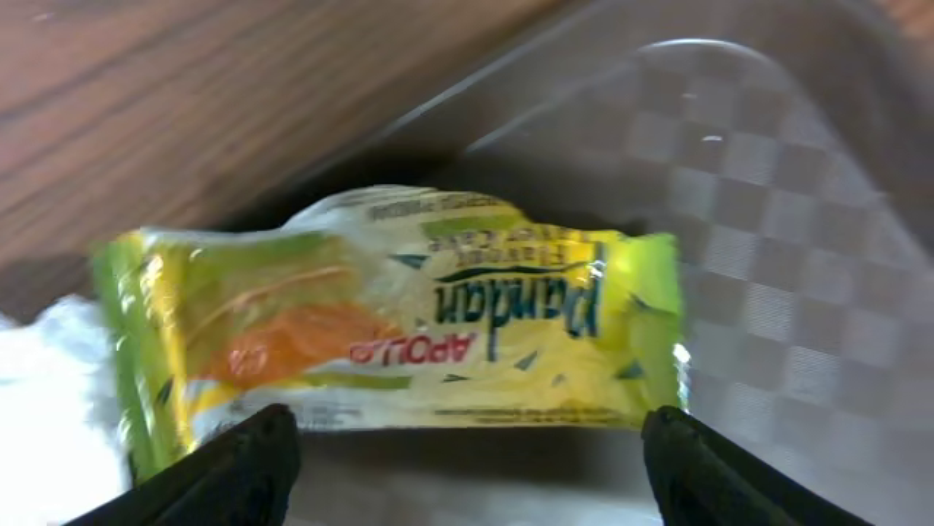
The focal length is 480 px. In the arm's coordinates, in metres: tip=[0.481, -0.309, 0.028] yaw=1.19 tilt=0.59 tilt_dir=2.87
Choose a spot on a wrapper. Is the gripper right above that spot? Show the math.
Wrapper: at (419, 311)
Spot straight below the gripper: (469, 424)
Offset right in the image ≈ -0.011 m
Offset up in the image ≈ 0.024 m
Image right, in the arm's axes = (cos(yaw), sin(yaw)) = (cos(1.19), sin(1.19)) = (0.372, 0.928)
Image up, in the arm's axes = (-sin(yaw), cos(yaw)) = (-0.928, 0.372)
Move = offset right · image right + offset up · image up = -0.011 · (0.372, 0.928) + 0.024 · (-0.928, 0.372) = (-0.026, -0.001) m
Goal = tip + move = (0.481, -0.309) + (-0.026, -0.001) = (0.455, -0.310) m
Length of the move = √((-0.026)² + (-0.001)²) = 0.026 m
Lined up (within 0.02 m)? 0.026 ≥ 0.02, so no
